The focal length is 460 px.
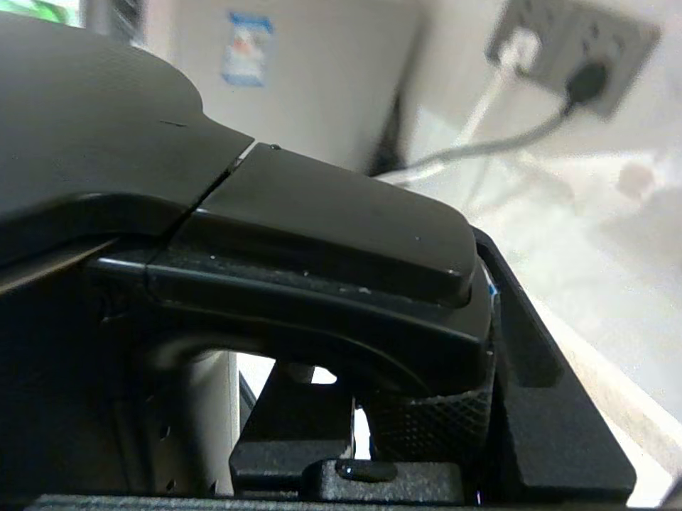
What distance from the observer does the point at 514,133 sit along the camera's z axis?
54.6 centimetres

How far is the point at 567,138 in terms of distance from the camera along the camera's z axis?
1.627 feet

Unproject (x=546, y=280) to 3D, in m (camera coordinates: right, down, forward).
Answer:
(0.257, 0.032, 0.553)

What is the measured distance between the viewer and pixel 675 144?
1.345ft

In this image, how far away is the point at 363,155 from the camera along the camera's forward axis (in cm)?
71.3

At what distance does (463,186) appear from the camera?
2.066 ft

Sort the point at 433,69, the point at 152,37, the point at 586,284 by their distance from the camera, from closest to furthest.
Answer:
the point at 152,37
the point at 586,284
the point at 433,69

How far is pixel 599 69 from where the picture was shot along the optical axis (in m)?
0.451

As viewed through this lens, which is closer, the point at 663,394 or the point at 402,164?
the point at 663,394

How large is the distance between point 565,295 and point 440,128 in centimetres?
28.6

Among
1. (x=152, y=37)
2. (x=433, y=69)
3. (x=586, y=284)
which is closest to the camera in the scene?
(x=152, y=37)

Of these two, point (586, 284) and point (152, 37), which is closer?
point (152, 37)

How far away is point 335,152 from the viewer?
0.671 m

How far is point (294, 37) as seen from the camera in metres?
0.508

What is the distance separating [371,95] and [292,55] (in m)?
0.151

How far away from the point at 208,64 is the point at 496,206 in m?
0.383

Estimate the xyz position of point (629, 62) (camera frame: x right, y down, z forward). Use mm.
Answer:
(283, -190, 428)

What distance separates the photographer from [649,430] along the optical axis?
1.522ft

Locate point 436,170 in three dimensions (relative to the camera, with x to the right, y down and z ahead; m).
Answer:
(0.141, -0.124, 0.665)

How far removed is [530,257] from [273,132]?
1.182 ft

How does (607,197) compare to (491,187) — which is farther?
(491,187)

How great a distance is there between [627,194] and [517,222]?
0.457 feet

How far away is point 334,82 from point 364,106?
7.1 cm
